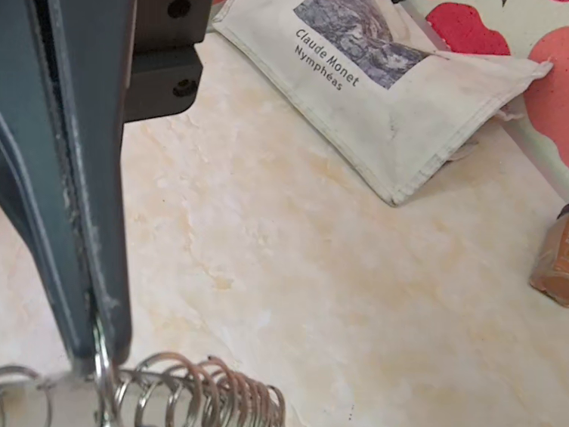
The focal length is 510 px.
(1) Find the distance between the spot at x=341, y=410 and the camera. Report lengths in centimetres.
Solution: 52.9cm
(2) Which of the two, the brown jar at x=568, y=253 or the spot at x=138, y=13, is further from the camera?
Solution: The brown jar at x=568, y=253
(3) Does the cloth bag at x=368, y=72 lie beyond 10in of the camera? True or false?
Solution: True
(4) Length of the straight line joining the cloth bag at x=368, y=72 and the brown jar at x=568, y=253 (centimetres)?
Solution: 26.5cm
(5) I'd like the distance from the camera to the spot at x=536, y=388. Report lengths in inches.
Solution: 23.7in
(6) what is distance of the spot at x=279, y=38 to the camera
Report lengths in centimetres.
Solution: 70.7cm
